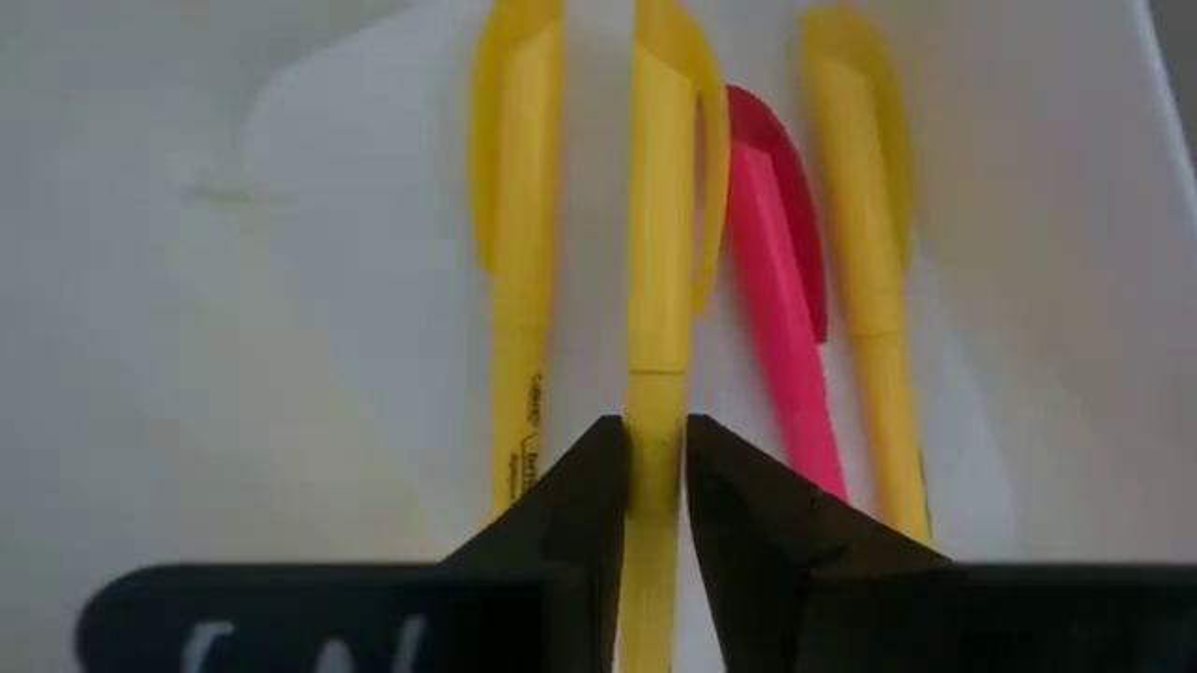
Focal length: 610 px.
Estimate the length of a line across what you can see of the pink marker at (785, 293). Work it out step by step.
True size ≈ 1.7 cm
Opposite edges: (742, 299), (824, 288)
Size in pixels = √((824 - 742)² + (299 - 288)²) = 83 px
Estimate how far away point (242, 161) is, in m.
0.11
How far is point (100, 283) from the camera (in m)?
0.12
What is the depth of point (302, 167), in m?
0.11
